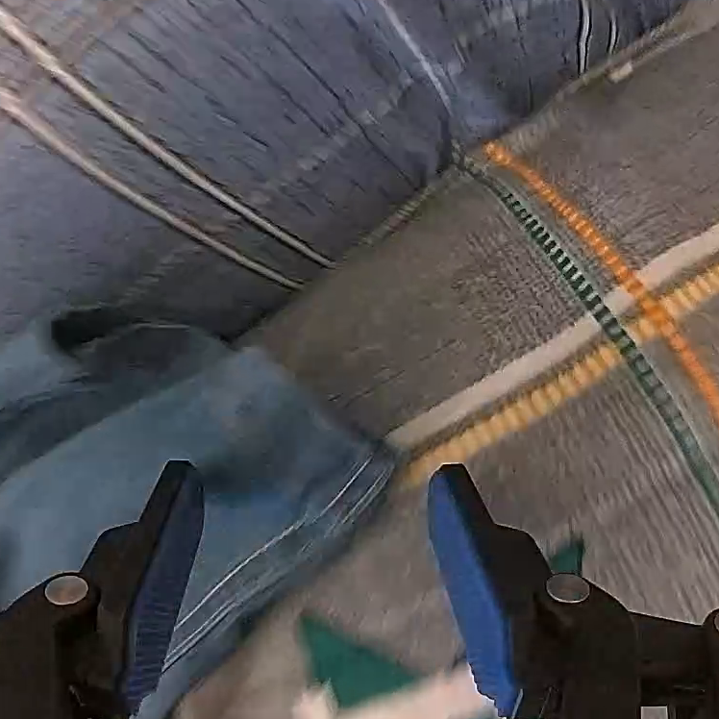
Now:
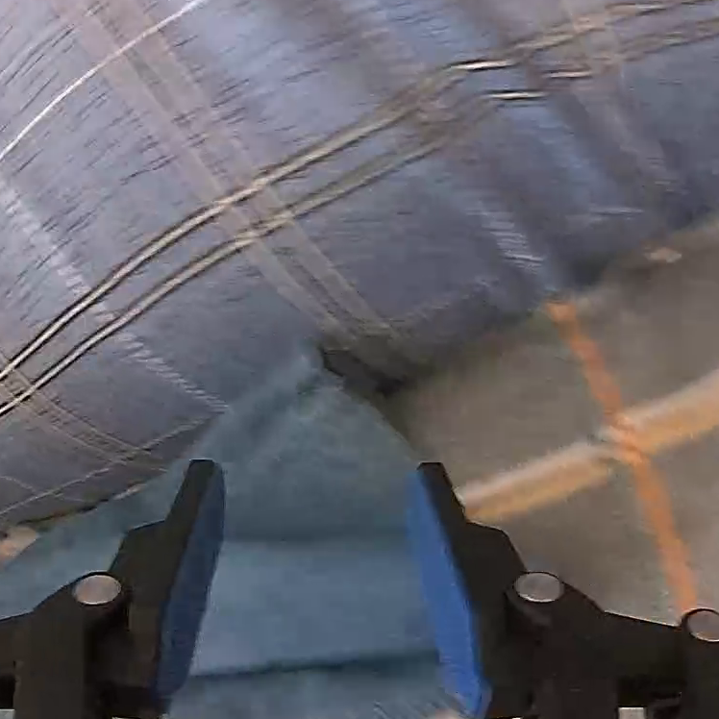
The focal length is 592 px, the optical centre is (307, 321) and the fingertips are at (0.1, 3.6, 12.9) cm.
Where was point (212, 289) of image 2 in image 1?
out of view
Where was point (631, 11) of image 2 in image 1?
out of view
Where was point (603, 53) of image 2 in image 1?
out of view
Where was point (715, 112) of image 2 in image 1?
out of view
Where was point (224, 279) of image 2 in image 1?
out of view
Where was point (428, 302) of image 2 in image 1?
[295, 157]
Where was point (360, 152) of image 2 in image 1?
out of view
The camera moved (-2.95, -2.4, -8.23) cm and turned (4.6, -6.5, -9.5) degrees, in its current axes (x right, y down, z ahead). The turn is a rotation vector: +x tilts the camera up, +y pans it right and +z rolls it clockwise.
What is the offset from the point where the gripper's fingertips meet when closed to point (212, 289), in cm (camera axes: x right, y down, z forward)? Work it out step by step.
In image 1: out of view, so can't triangulate
Estimated depth ≈ 24.3 cm
Right of the camera = (x - centre x) · depth / focal length = (212 - 307) · 24.3 / 592 = -3.9 cm
Down from the camera = (y - centre y) · depth / focal length = (289 - 321) · 24.3 / 592 = -1.3 cm
From the fingertips = (right, down, depth) - fingertips = (-3.9, -1.3, 24.3) - (0.1, 3.6, 12.9) = (-4.0, -4.9, 11.4) cm
Would closing now pinch that exact spot? no
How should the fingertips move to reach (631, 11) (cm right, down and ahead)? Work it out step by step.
In image 1: out of view, so can't triangulate
Estimated depth ≈ 17.9 cm
Right of the camera ≈ 12.4 cm
Down from the camera ≈ -11.9 cm
From the fingertips = (right, down, depth) - fingertips = (12.4, -11.9, 17.9) - (0.1, 3.6, 12.9) = (12.3, -15.5, 5.0) cm
Would closing now pinch that exact spot? no
